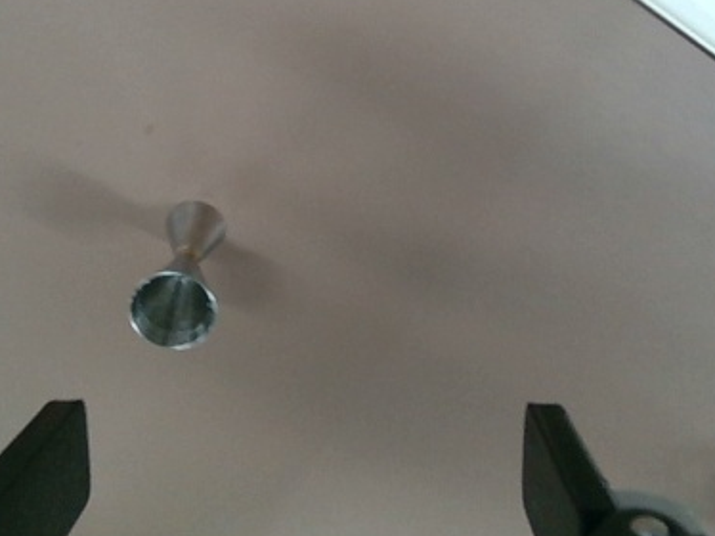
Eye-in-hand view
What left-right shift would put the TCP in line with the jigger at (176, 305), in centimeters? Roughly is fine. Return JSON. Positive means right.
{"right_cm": -9}
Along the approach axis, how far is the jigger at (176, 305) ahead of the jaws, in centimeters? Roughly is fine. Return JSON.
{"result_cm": 25}
